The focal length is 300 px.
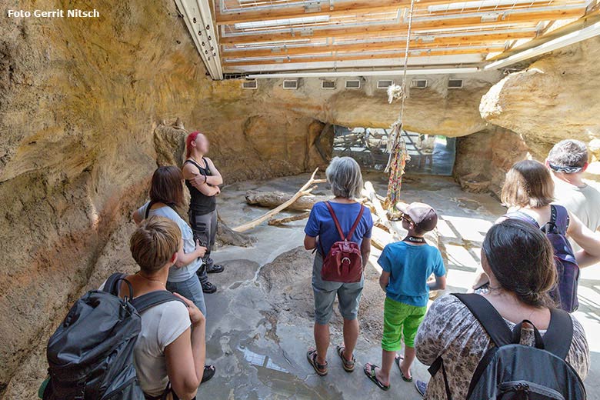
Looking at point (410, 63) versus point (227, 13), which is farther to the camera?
point (410, 63)

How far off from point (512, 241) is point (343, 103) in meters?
8.99

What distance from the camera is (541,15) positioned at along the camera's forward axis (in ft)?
12.9

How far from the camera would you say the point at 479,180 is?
9930mm

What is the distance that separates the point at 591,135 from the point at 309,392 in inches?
226

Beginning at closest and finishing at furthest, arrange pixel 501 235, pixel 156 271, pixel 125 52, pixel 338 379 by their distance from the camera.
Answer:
pixel 501 235 → pixel 156 271 → pixel 338 379 → pixel 125 52

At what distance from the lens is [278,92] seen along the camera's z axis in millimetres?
9531

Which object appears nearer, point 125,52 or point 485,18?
point 125,52

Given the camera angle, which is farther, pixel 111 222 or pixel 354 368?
pixel 111 222

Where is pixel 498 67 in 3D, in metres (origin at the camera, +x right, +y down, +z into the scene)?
(4.24, -2.84, 6.36)

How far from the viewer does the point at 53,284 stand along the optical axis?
2043 millimetres

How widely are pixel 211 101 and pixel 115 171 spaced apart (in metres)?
6.60

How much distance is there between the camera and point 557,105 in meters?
4.98

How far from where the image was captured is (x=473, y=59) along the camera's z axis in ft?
21.1

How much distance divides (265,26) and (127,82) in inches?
97.7

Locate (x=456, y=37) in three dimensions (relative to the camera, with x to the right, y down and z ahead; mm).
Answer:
(2662, -2767, 5047)

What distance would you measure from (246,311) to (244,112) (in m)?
8.48

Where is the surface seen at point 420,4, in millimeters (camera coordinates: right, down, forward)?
(1444, -2348, 3559)

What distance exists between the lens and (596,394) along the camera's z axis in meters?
2.19

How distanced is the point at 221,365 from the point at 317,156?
1033 centimetres

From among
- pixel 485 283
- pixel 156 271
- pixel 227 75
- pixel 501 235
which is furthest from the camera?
pixel 227 75

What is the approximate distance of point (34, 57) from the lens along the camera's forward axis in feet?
4.81

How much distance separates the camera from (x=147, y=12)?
2850mm
